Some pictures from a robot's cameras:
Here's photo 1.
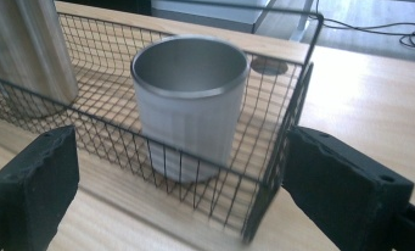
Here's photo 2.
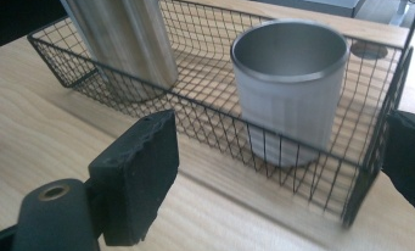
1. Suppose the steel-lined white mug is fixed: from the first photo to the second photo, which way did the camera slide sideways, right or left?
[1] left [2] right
1
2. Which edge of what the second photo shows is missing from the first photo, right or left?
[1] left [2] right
1
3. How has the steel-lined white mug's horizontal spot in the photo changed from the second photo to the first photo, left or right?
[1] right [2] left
2
